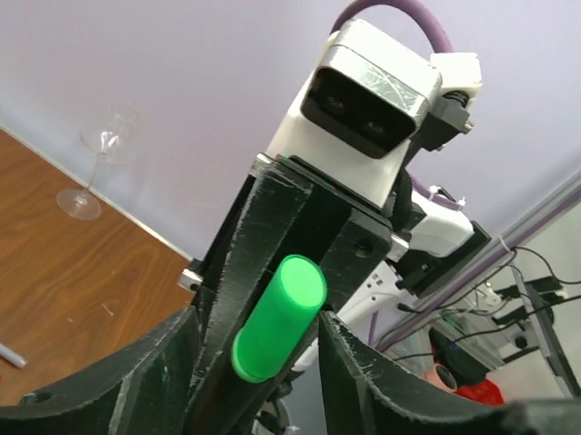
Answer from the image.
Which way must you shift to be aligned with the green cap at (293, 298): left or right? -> Right
